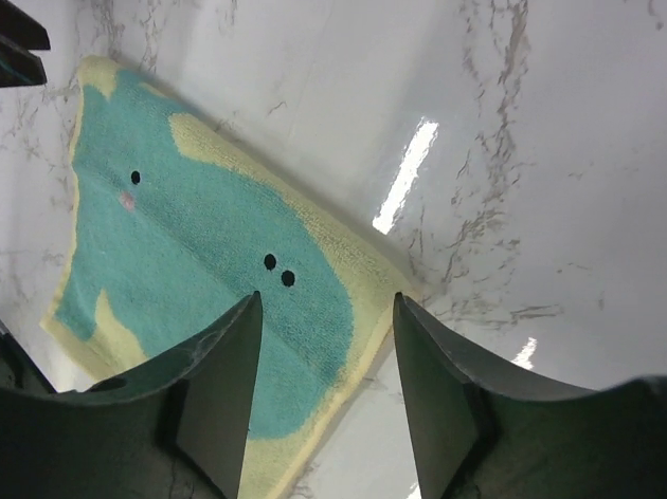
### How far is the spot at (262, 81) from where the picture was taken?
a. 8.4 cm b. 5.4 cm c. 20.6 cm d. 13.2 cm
c. 20.6 cm

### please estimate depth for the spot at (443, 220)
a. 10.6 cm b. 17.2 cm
b. 17.2 cm

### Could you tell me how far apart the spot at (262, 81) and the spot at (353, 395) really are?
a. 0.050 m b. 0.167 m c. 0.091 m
b. 0.167 m

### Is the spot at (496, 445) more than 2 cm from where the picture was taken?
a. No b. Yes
b. Yes

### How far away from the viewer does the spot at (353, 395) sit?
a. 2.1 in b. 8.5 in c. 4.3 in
b. 8.5 in

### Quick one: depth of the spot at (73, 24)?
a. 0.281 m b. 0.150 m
a. 0.281 m

